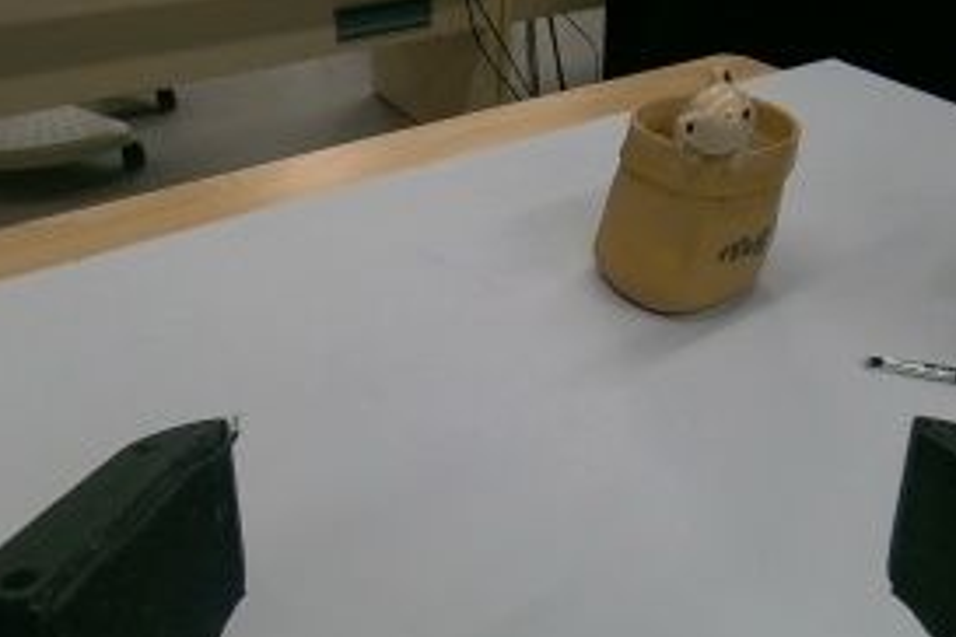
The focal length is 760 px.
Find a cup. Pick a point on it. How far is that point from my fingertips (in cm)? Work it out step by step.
Where the fingertips would meet: pixel (552, 460), depth ≈ 11.4 cm
Cup: pixel (698, 201), depth ≈ 31.7 cm
Forward = object depth − fingertip depth = 31.7 − 11.4 = 20.3 cm
Right of the fingertips ≈ 7.8 cm
Down from the fingertips ≈ -9.5 cm
Total distance = √(forward² + right² + down²) = √(20.3² + 7.8² + (-9.5)²) = 23.7 cm
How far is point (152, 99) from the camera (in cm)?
203.6
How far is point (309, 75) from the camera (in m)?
2.249
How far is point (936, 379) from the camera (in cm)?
32.5
